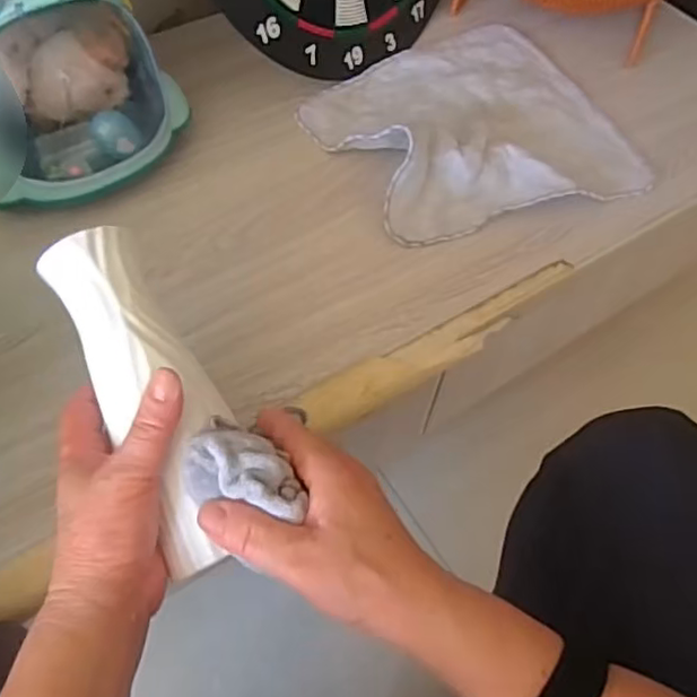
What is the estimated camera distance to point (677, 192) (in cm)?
62.6

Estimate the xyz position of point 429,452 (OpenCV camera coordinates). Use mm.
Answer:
(96, 122, 830)

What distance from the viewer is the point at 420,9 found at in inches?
28.56

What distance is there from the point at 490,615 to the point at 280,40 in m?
0.50

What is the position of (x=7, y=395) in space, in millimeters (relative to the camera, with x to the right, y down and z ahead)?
(-245, 33, 497)

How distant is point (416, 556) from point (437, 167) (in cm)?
36.3

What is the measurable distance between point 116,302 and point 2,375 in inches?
6.65

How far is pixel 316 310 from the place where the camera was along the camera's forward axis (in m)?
0.54

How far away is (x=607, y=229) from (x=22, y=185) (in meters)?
0.49

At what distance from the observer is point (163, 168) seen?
0.63m

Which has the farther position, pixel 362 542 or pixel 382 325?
pixel 382 325

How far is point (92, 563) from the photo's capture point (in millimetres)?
333

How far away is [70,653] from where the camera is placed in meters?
0.31

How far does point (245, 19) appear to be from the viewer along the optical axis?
1.869 feet

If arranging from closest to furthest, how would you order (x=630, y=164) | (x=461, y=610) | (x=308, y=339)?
(x=461, y=610), (x=308, y=339), (x=630, y=164)

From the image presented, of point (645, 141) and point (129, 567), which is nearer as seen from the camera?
point (129, 567)

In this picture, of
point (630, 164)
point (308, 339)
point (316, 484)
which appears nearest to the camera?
point (316, 484)

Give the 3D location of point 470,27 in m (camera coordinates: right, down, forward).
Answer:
(0.138, -0.363, 0.754)

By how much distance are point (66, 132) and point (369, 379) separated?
31.4cm

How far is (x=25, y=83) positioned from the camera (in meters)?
0.52

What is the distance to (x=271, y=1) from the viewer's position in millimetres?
580

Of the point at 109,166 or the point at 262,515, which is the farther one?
the point at 109,166

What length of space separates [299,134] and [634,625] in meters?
0.49
